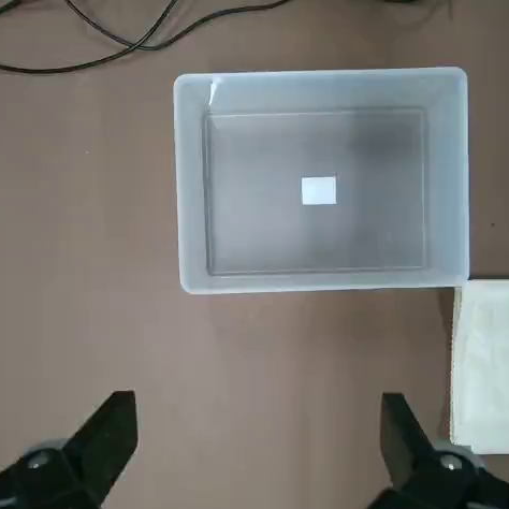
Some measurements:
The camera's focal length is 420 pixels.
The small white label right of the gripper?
yep
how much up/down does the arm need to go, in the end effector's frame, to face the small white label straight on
up by 9.7 centimeters
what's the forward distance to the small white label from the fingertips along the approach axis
roughly 42.2 centimeters
